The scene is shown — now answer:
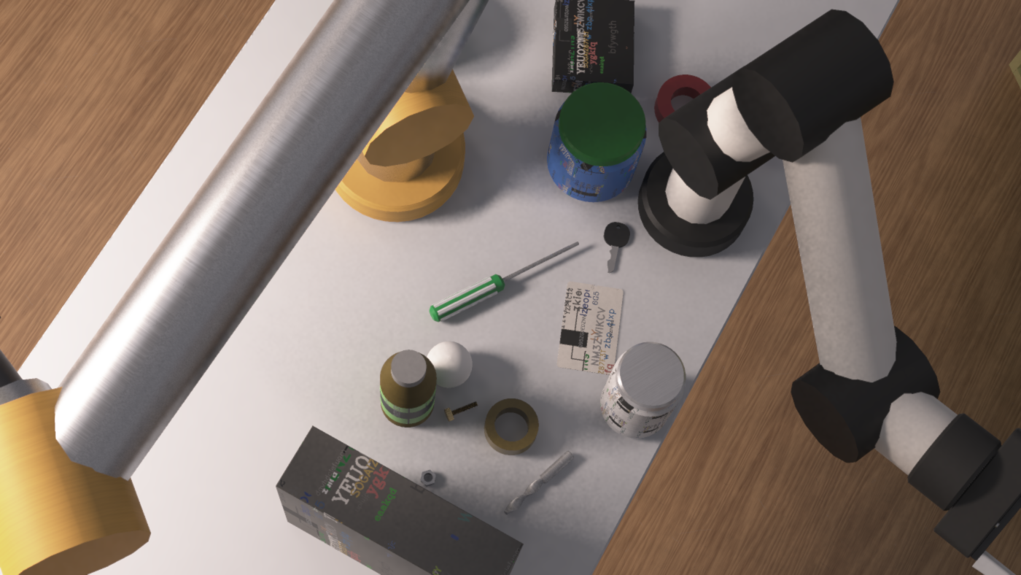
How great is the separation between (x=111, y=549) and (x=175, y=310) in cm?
17.6

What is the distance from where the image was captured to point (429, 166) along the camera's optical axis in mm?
1527

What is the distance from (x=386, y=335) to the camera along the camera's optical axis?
1.51 metres

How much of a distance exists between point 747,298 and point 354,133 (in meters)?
1.51

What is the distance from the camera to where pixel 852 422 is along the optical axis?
1289mm

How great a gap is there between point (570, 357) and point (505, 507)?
155 mm

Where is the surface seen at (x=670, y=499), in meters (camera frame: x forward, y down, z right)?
(2.425, 0.319, 0.241)

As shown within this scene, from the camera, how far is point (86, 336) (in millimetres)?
1487

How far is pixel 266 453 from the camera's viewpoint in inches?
57.61

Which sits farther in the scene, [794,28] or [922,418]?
[794,28]

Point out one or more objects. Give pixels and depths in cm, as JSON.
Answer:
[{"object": "bottle", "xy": [408, 388], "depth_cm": 138.8}, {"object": "screwdriver", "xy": [480, 291], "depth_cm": 150.8}]

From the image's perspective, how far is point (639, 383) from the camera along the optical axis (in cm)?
139.6

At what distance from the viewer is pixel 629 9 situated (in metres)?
1.60

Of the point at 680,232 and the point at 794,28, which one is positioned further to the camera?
the point at 794,28

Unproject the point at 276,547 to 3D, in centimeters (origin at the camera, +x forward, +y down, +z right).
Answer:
(143.7, 23.2, -20.9)

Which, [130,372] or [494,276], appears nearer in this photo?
[130,372]

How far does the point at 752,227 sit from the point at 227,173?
24.88 inches

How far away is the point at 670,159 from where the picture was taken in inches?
56.17
